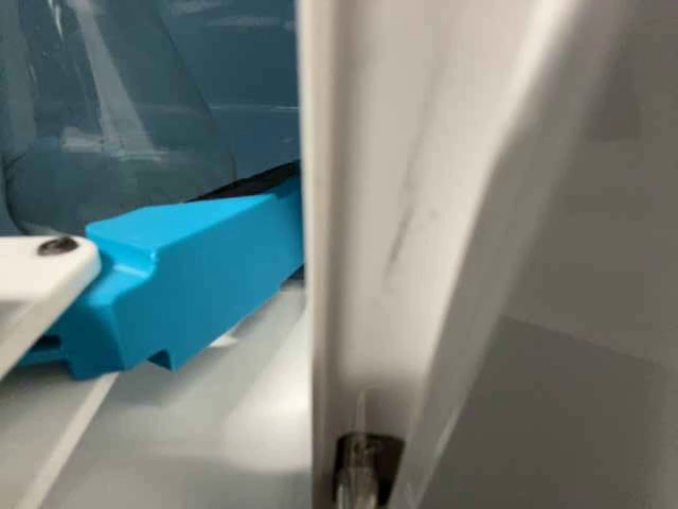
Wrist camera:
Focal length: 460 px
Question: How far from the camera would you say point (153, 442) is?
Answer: Around 130 mm.

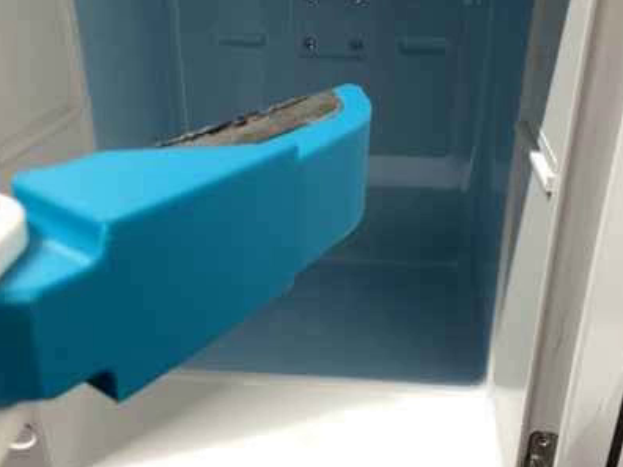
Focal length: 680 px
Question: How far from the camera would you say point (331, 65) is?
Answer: Around 360 mm.

